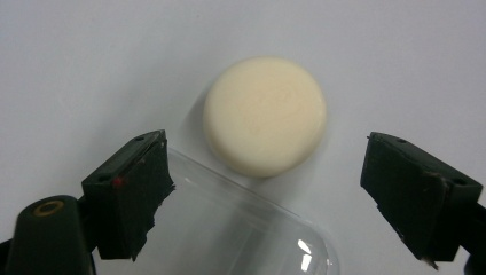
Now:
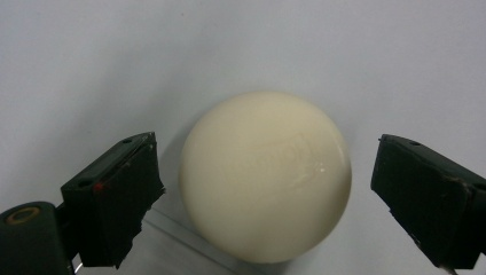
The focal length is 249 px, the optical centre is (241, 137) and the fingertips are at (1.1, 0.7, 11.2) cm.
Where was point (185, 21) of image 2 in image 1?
[199, 21]
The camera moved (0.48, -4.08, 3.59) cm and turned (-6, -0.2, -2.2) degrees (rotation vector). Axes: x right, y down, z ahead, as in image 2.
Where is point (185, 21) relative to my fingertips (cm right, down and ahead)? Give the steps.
Match in image 1: (199, 21)
Lens distortion: small
With the camera's turn undone = (199, 21) rotated by (6, 0.2, 2.2) degrees = (203, -14)
Disparity in y = -14 - 21 = -35 px
Pixels from centre = -14 - 137 = -151 px
Depth = (focal length · move down - pixels from centre · move ahead) / disparity = (249 · (-4.08) - (-151) · 3.59) / (-35) = (-1015.92 - (-542.09)) / (-35) = -473.83 / (-35) = 13.5 cm
Right of the camera = (x - centre x) · depth / focal length = (185 - 241) · 13.5 / 249 = -3.0 cm
Down from the camera = (y - centre y) · depth / focal length = (21 - 137) · 13.5 / 249 = -6.3 cm
From the fingertips = (right, down, depth) - fingertips = (-3.0, -6.3, 13.5) - (1.1, 0.7, 11.2) = (-4.1, -7.0, 2.3) cm
Would closing now pinch that exact spot? no
